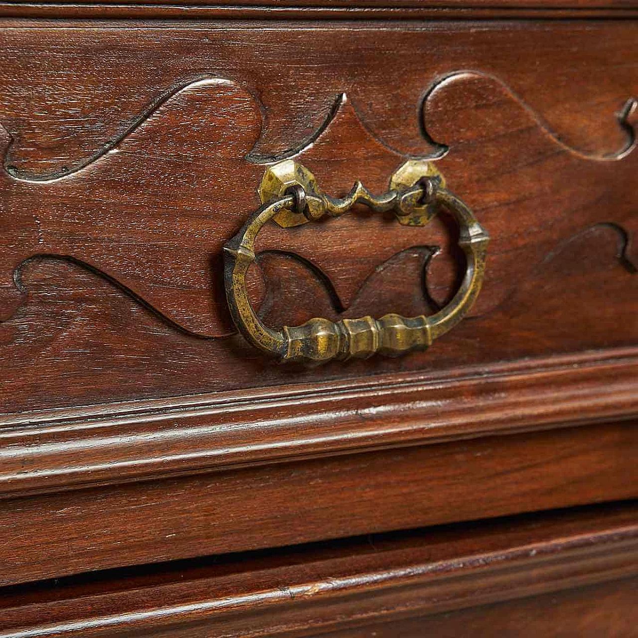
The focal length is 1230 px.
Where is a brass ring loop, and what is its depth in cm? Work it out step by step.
Pixel: (366, 327)
Opposite edges: (230, 308), (486, 248)
Size in pixels = √((486 − 230)² + (308 − 248)²) = 263 px
Physical size ≈ 9.5 cm
Depth = focal length × physical size ÷ size in pixels = 1230 × 9.5 ÷ 263 = 44.4 cm
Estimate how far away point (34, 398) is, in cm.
42.1
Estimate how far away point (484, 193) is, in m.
0.46
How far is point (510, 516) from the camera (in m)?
0.51
